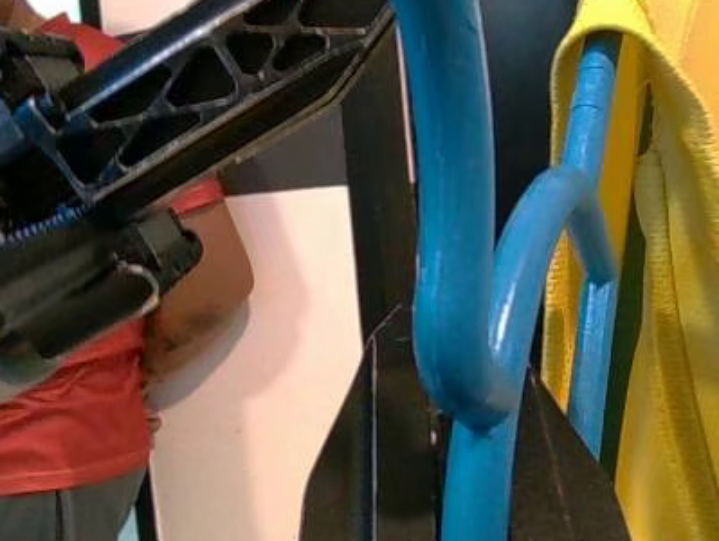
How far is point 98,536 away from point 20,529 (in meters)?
0.09

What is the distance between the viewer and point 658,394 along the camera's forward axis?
173 mm

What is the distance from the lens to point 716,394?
163 mm

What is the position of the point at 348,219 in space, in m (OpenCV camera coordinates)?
(-0.013, -0.062, 0.858)

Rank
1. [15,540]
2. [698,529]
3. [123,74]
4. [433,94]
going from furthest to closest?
[15,540], [698,529], [123,74], [433,94]

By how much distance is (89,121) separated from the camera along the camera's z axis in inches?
4.92

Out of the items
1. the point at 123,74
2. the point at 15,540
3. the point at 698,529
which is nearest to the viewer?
the point at 123,74

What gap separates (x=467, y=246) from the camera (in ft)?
0.20

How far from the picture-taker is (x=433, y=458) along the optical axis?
7.5 cm

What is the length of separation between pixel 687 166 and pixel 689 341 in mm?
40

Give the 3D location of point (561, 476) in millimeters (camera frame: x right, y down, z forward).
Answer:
(20, 21, 74)

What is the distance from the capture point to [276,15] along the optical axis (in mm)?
119

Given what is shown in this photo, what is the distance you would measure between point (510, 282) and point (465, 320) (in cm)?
1.4

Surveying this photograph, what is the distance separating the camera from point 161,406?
36.31 inches

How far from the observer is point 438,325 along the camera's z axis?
0.06 metres

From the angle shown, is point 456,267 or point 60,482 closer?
point 456,267

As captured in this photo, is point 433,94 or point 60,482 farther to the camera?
point 60,482

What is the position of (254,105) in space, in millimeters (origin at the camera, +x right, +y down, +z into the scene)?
(-18, -28, 123)

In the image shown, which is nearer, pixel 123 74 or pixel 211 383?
pixel 123 74

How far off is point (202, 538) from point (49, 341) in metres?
0.86

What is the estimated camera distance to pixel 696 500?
17.2 centimetres

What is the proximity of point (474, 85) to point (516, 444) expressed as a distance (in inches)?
1.45

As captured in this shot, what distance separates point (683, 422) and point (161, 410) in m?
0.83
